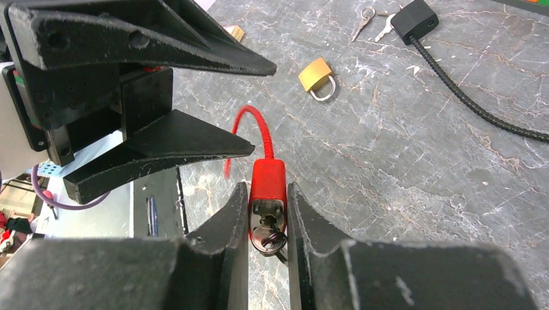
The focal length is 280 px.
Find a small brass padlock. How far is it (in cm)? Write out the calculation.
Position in the image: (315, 75)
Endpoints: (305, 90), (332, 72)
Apparent size = sqrt((332 - 305)^2 + (90 - 72)^2) = 32 px
Real size: about 3.5 cm
Depth = focal length * real size / apparent size = 280 * 3.5 / 32 = 30.6 cm
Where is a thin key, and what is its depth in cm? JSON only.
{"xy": [388, 28], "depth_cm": 30.3}
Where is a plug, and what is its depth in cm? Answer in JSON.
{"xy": [414, 20], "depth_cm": 26.3}
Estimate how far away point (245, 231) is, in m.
0.083
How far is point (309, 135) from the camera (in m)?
0.313
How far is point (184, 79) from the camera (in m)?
0.569
